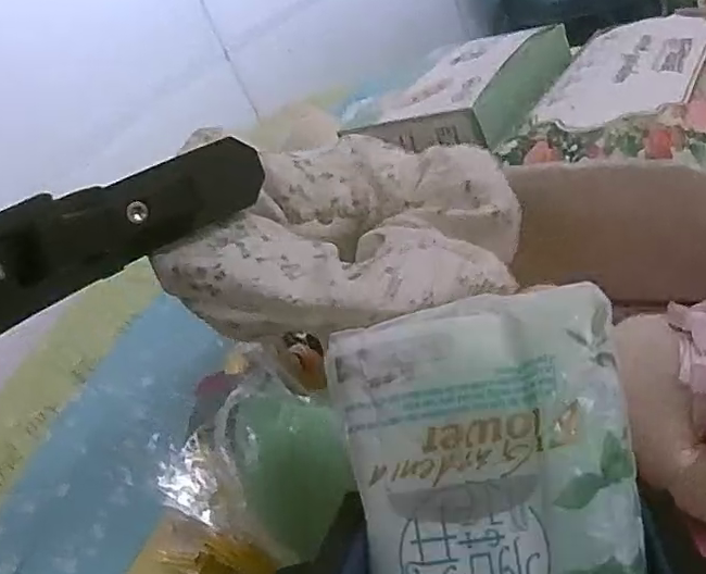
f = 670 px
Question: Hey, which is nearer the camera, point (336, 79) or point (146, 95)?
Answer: point (146, 95)

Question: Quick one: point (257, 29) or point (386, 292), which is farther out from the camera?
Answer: point (257, 29)

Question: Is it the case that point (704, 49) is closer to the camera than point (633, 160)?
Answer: no

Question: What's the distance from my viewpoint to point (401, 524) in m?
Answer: 0.10 m

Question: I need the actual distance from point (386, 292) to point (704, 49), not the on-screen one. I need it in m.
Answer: 0.15 m

